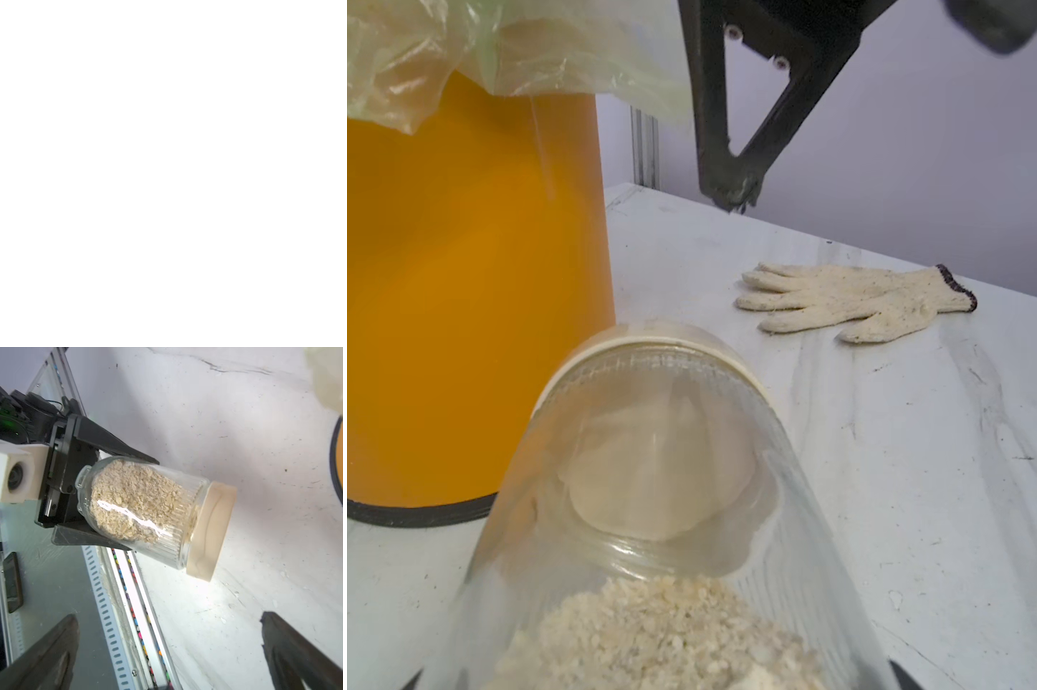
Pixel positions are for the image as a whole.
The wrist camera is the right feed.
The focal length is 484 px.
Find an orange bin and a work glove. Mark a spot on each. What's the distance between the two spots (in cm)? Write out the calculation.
Orange bin: at (405, 306), depth ≈ 20.7 cm
Work glove: at (853, 298), depth ≈ 46.6 cm
Offset in the image plane ≈ 29.9 cm
Depth offset = 46.6 − 20.7 = 25.9 cm
Distance = √(offset in the image plane² + depth offset²) = √(29.9² + 25.9²) = 39.6 cm
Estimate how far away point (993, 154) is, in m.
0.498
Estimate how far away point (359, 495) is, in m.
0.275
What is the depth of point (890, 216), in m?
0.584
